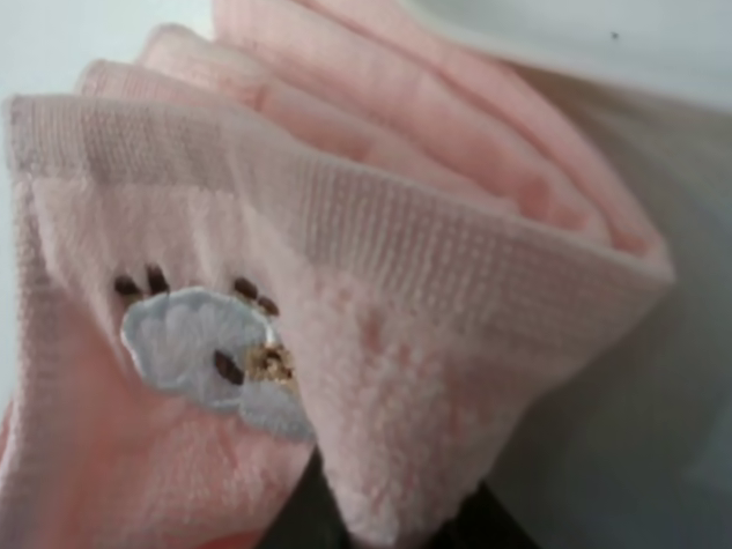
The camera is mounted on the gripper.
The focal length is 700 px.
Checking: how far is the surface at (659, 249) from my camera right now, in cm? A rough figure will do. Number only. 10
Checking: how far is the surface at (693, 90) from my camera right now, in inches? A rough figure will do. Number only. 4
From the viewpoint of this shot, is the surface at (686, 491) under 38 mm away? no
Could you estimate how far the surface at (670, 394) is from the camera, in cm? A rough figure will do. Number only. 10
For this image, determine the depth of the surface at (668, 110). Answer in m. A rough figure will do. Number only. 0.10
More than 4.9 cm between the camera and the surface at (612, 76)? yes
